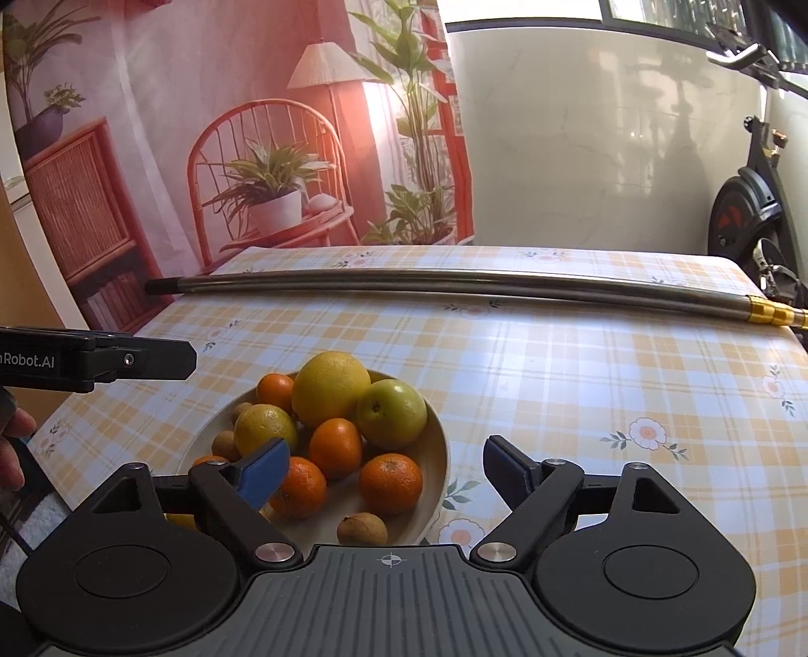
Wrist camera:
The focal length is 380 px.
- the tangerine at (391, 480) broader than 90 millimetres
- No
- How far should the jaws open to grab the green apple, in millimeters? Reply in plain English.
- Something like 45 millimetres.
